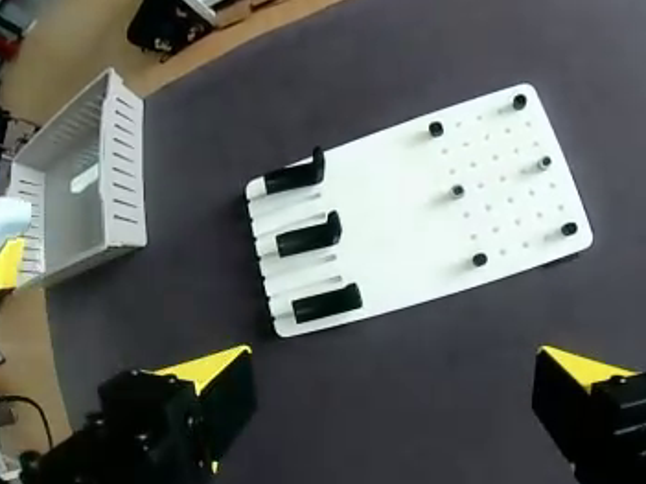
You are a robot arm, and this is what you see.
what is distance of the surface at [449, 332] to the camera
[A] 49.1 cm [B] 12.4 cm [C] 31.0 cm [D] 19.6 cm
[C] 31.0 cm
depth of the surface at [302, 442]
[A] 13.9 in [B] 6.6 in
[A] 13.9 in
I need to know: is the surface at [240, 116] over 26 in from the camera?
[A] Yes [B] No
[B] No
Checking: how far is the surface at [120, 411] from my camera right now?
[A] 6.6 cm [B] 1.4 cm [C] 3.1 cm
[A] 6.6 cm
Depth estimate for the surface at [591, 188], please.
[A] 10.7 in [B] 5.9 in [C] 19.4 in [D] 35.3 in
[A] 10.7 in
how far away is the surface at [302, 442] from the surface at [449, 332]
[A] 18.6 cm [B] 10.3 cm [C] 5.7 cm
[A] 18.6 cm
